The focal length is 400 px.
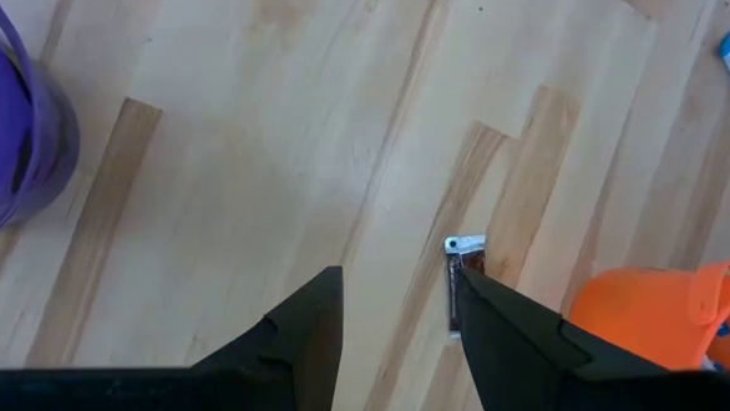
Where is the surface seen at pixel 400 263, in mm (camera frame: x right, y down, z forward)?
(26, 43, 295)

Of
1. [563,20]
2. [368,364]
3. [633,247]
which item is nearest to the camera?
[368,364]

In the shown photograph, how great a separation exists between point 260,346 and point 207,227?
0.218 metres

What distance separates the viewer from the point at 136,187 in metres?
0.253

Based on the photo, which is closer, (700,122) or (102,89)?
(102,89)

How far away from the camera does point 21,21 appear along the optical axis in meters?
0.235

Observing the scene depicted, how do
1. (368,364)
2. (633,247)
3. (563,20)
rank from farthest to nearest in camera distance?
(633,247)
(563,20)
(368,364)

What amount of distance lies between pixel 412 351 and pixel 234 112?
21.3cm

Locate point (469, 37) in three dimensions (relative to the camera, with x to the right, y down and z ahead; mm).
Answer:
(77, -123, 299)

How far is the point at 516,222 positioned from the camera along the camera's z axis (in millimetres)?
315

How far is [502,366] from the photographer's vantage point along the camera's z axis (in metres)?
0.078

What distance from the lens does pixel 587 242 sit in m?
0.331

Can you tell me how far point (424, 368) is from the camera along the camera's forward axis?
0.304 metres

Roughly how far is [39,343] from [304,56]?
246 mm

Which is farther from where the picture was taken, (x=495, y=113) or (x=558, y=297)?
(x=558, y=297)

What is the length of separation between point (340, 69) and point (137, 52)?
127 mm

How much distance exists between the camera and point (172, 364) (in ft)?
0.861

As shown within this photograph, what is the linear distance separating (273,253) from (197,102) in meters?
0.109

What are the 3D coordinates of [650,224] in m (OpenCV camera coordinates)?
(0.247, 0.017, 0.345)

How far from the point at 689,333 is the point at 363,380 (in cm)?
20.5

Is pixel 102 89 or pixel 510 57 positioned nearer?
pixel 102 89

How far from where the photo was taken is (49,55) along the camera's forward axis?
0.239 metres

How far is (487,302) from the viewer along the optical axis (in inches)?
3.30
